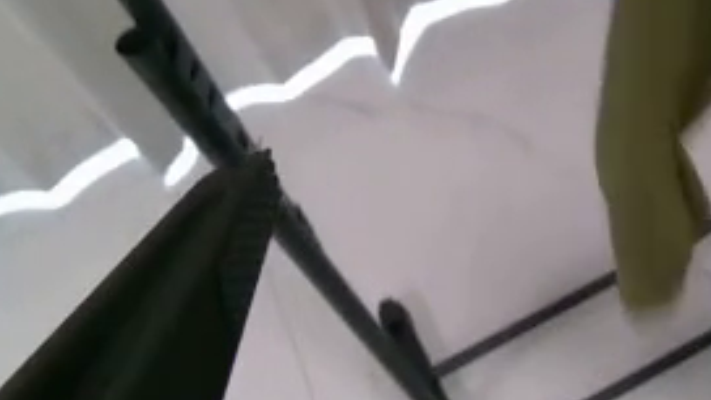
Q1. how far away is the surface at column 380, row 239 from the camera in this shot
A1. Around 1.305 m

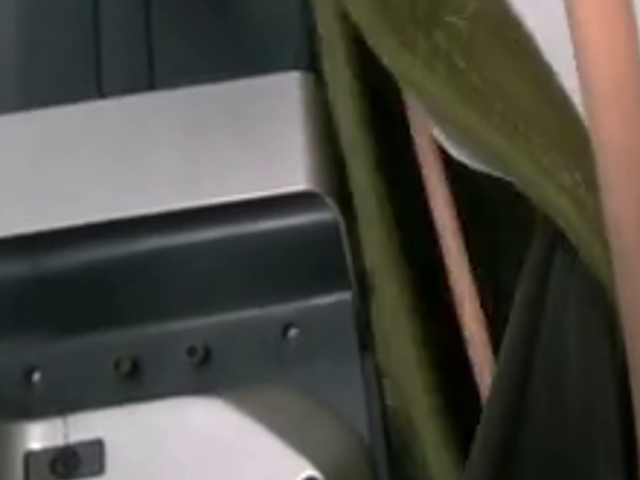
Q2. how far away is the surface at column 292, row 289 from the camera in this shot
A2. Around 0.365 m

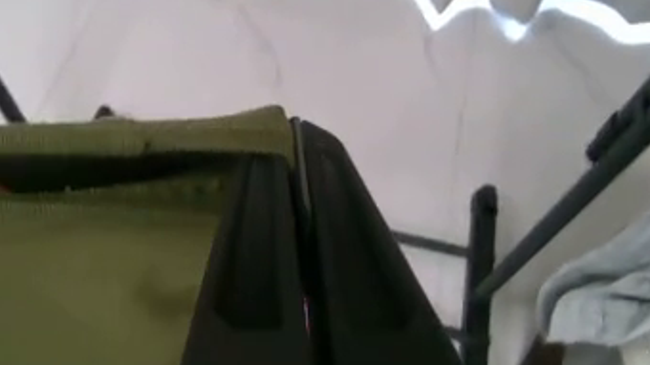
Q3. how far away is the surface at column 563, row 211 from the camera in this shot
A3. Around 0.758 m

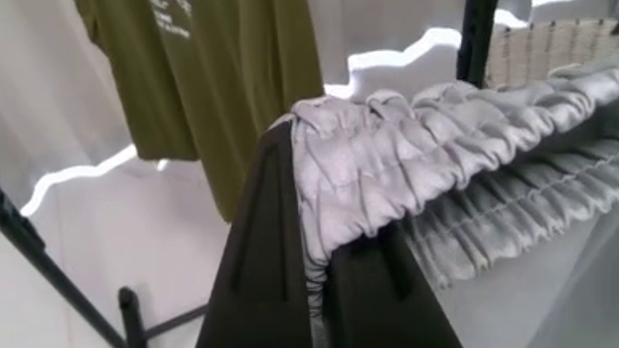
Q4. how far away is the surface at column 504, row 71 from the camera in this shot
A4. Around 1.039 m

